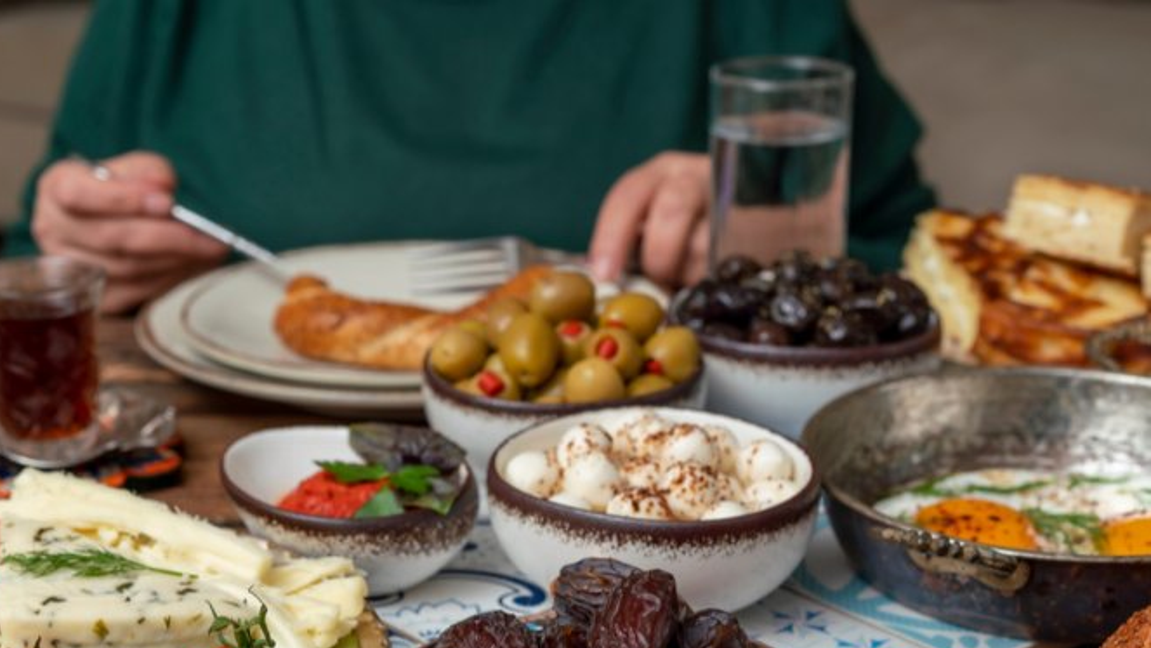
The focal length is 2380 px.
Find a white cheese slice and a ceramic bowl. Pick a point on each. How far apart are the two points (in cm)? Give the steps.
White cheese slice: at (129, 523), depth ≈ 74.3 cm
Ceramic bowl: at (657, 544), depth ≈ 72.7 cm
Offset in the image plane ≈ 16.4 cm
Depth offset = 74.3 − 72.7 = 1.6 cm
Total distance = √(offset in the image plane² + depth offset²) = √(16.4² + 1.6²) = 16.5 cm
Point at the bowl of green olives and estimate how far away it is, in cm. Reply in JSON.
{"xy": [556, 363], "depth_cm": 86.5}
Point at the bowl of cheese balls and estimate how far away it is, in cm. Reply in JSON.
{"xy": [657, 497], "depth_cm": 74.4}
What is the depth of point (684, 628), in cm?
66.0
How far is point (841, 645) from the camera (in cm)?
75.2
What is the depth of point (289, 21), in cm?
126.8
